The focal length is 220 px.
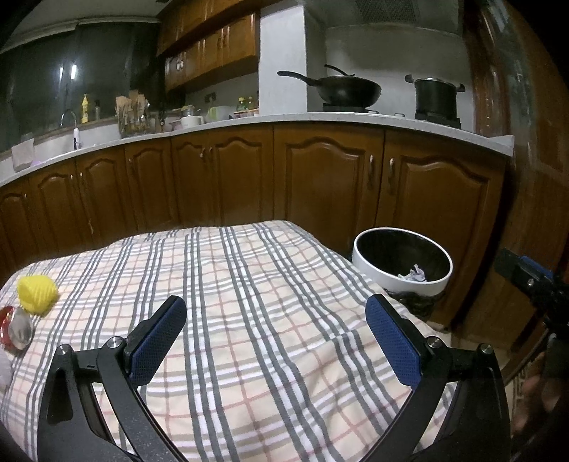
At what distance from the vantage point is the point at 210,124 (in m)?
1.034

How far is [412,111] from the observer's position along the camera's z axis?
88.6 centimetres

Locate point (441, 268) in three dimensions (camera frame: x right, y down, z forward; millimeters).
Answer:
(327, 67, 334)

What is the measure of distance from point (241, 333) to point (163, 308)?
17.2 centimetres

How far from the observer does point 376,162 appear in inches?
25.80

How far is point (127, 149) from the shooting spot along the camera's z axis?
110.1cm

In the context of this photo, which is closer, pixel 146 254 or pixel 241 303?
pixel 241 303

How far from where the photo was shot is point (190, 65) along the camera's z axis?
1329 millimetres

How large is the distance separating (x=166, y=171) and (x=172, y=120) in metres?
0.609

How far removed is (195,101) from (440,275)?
2.332 metres

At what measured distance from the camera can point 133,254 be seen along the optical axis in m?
0.385

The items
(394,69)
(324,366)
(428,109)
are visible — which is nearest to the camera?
(324,366)

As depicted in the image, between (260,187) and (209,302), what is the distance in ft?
2.563

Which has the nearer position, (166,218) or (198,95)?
(166,218)

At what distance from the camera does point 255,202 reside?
1.052 metres

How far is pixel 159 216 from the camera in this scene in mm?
1425

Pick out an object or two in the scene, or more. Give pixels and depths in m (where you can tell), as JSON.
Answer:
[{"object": "checked cloth", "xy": [249, 302], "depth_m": 0.287}, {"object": "crumpled yellow ball", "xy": [37, 294]}]

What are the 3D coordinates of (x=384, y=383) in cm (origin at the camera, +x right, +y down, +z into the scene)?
(11.1, 15.1, 16.3)
